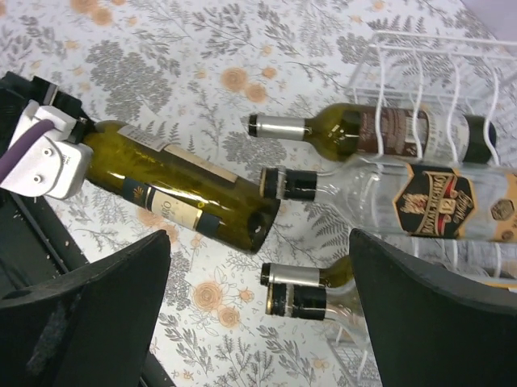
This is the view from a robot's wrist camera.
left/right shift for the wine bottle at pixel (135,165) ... Left 5 inches.
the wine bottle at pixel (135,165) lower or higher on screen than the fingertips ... Higher.
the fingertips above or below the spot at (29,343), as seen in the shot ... Above.
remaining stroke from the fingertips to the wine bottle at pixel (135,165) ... 6 inches.
